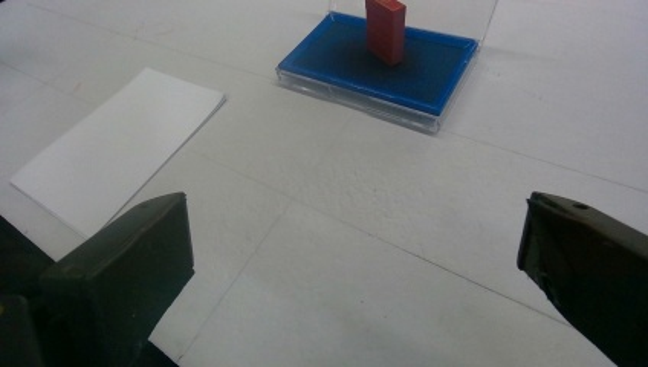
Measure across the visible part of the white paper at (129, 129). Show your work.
Physical size ≈ 14.5 cm
Edges: (50, 210), (180, 79)
Size in the image = sqrt((180 - 50)^2 + (210 - 79)^2) = 185 px
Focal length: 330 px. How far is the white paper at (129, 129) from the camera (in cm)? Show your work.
Distance = focal length * physical size / size in the image = 330 * 14.5 / 185 = 25.9 cm
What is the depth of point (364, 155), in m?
0.225
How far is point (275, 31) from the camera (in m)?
0.325
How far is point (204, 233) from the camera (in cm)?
20.8
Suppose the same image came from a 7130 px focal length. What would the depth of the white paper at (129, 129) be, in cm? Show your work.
Distance = focal length * physical size / size in the image = 7130 * 14.5 / 185 = 558.8 cm
